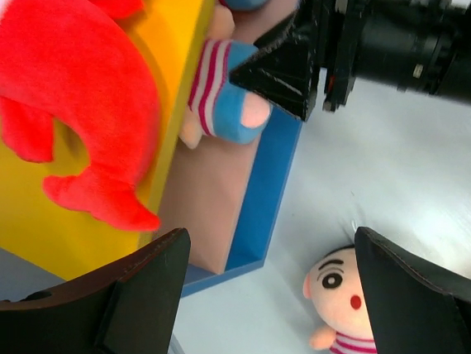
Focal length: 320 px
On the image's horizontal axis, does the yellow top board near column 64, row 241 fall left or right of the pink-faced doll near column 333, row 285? left
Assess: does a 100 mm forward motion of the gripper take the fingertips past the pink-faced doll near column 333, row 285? yes
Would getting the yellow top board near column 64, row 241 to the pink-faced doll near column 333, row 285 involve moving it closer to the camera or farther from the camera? farther
